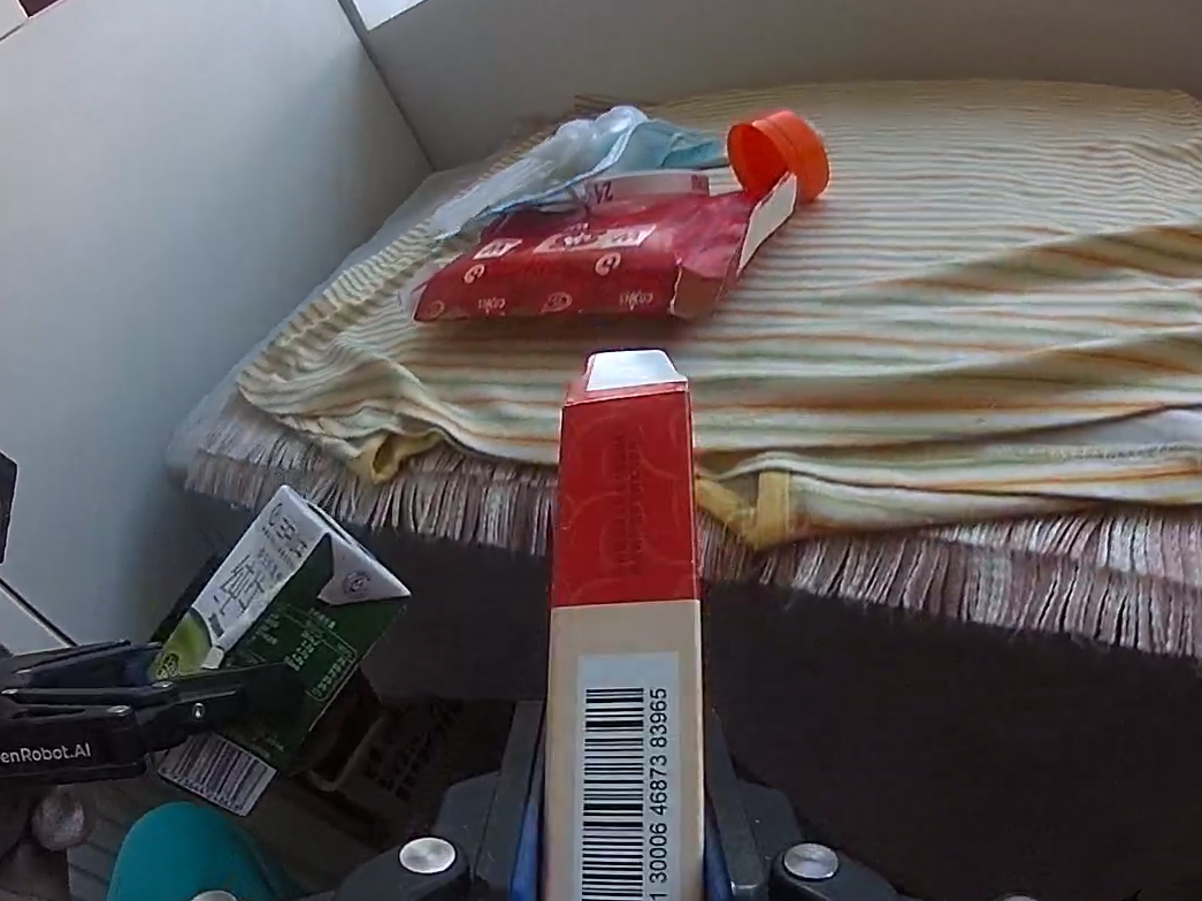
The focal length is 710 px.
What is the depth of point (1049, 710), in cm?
15.1
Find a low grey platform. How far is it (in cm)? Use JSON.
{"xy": [1117, 753], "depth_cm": 14.6}
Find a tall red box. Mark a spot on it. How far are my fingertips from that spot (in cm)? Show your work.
Where the fingertips would meet: at (611, 733), depth: about 12.9 cm
Tall red box: at (625, 659), depth: about 9.6 cm
Ahead = object depth - fingertip depth = 9.6 - 12.9 = -3.3 cm
Right of the fingertips: about 0.2 cm
Down from the fingertips: about -2.0 cm
Total distance = sqrt(ahead^2 + right^2 + down^2) = sqrt((-3.3)^2 + 0.2^2 + (-2.0)^2) = 3.9 cm
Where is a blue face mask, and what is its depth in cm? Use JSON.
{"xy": [659, 142], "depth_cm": 35.4}
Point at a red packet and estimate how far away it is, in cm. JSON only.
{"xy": [588, 269], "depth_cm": 24.9}
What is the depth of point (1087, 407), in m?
0.154
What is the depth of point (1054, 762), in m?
0.166
